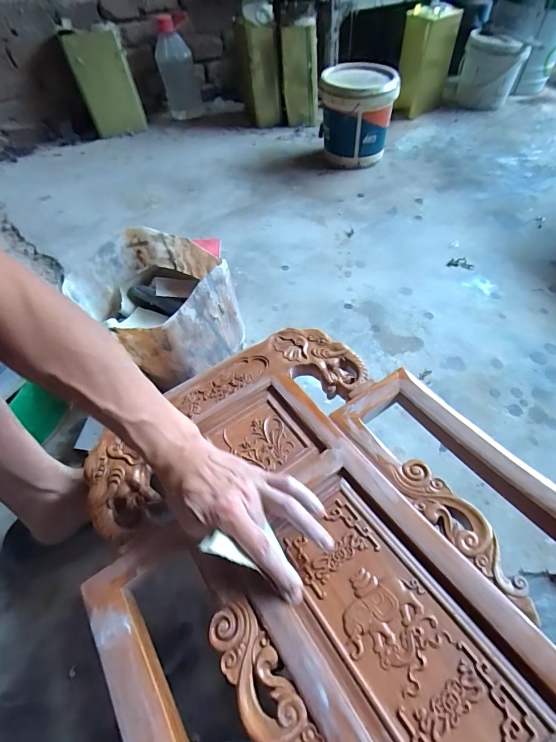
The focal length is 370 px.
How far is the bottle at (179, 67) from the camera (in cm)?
131.2
